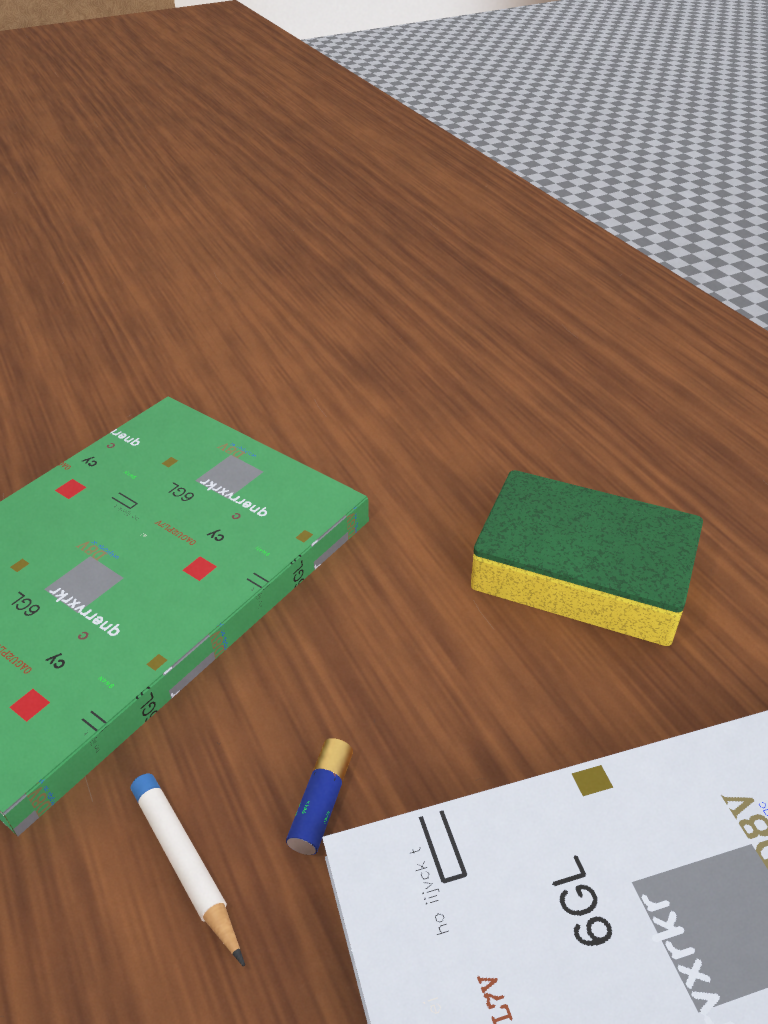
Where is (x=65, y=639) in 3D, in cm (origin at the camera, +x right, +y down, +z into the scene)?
(-15.9, 6.4, 43.8)

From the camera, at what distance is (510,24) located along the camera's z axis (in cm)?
458.2

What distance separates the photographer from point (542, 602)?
1.538ft

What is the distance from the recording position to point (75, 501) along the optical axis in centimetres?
51.4

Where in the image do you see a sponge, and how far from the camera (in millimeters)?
(588, 556), 458 millimeters

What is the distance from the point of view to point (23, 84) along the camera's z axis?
3.745ft

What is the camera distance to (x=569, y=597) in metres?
0.46

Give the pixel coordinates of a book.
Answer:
(141, 583)

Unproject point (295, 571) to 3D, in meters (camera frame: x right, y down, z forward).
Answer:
(-0.049, 0.033, 0.482)

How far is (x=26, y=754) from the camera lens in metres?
0.39

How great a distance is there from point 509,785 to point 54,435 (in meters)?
0.39

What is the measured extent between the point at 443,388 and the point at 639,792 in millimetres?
335

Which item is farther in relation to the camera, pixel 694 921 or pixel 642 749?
pixel 642 749

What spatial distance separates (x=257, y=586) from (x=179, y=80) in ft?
3.07

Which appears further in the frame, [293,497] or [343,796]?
[293,497]

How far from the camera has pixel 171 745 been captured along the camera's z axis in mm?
415

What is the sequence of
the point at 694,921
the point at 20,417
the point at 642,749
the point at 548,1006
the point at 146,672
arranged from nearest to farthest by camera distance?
the point at 548,1006 < the point at 694,921 < the point at 642,749 < the point at 146,672 < the point at 20,417

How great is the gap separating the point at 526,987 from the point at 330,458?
0.34 meters

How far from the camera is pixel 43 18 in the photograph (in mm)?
2152
